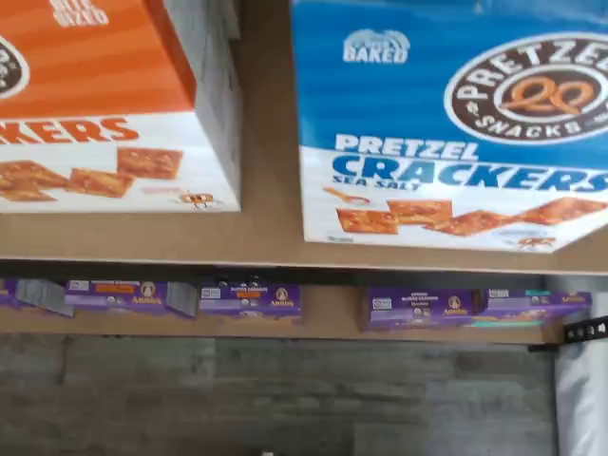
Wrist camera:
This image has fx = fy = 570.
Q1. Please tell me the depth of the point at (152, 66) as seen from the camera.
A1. The depth is 7.0 in.

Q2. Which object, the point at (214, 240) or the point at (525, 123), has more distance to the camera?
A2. My answer is the point at (214, 240).

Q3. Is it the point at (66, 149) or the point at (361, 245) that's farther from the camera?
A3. The point at (361, 245), by depth.

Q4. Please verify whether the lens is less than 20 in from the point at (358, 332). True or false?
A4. false

